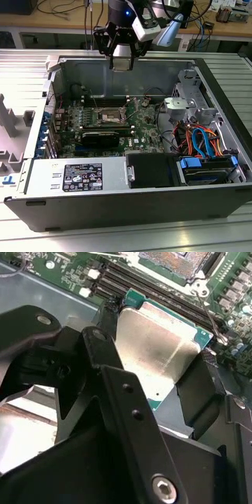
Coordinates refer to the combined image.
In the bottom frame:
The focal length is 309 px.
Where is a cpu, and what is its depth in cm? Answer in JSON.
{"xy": [152, 345], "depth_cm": 14.8}
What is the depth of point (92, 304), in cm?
31.5
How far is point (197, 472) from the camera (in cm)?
8.4
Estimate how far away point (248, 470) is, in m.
0.085
